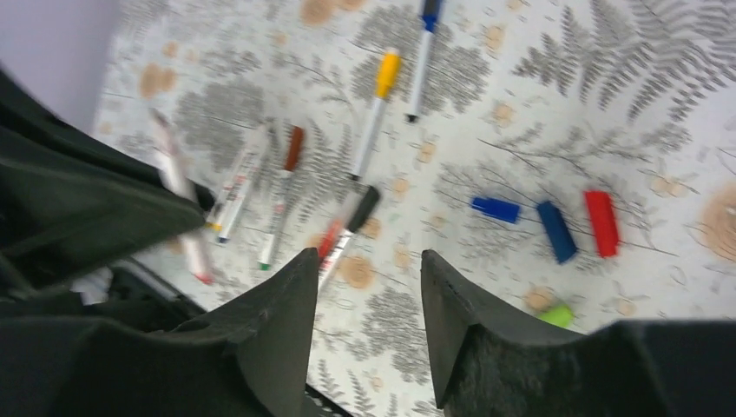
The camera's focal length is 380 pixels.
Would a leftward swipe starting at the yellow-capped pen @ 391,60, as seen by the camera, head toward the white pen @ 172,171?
Yes
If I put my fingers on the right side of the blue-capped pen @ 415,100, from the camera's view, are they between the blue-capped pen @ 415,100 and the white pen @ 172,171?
No
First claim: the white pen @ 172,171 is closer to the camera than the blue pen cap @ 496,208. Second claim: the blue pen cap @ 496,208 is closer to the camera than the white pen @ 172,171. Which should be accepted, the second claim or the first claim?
The first claim
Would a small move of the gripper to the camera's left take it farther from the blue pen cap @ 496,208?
Yes
